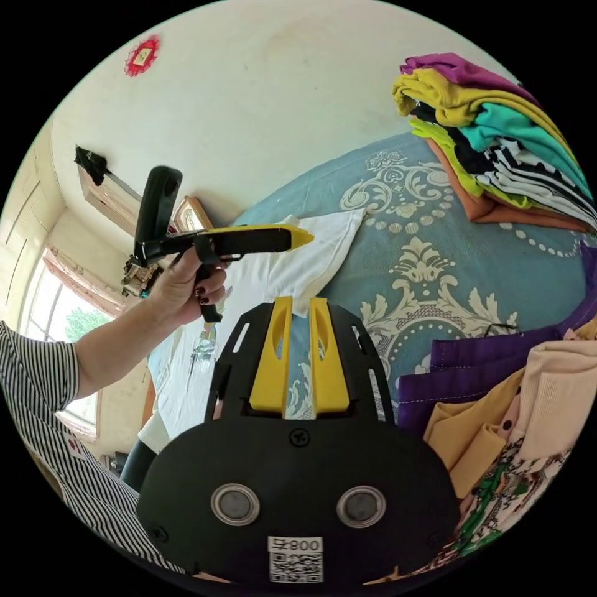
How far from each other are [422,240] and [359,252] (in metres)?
0.13

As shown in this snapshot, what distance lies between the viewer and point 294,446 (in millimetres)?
43

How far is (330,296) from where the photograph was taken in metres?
0.30

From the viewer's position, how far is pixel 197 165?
855mm

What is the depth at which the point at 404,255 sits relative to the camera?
10.78 inches

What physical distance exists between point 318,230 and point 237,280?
24.5 cm

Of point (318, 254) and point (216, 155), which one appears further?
point (216, 155)

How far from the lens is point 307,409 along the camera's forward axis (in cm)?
22.7

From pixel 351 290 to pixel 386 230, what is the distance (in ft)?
0.52

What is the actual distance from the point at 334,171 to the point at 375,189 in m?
0.24

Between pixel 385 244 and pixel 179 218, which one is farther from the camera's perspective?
pixel 179 218

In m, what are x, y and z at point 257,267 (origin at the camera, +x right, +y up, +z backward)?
(-0.111, 0.097, -0.435)

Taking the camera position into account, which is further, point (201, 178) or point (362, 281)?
point (201, 178)

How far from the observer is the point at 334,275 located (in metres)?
0.32

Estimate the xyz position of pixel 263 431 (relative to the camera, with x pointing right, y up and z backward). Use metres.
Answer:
(-0.012, -0.040, -0.046)

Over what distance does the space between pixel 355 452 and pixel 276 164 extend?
112.2 centimetres

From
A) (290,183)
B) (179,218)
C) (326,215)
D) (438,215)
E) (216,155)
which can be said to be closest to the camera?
(438,215)

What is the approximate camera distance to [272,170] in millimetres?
826

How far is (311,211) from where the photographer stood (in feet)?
1.50

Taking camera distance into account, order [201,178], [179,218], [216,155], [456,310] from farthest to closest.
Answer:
[179,218]
[201,178]
[216,155]
[456,310]

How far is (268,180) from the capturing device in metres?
0.80

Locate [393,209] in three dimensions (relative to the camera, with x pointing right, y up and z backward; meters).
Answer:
(0.212, 0.216, -0.333)

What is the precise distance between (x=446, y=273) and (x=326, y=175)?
0.55 m
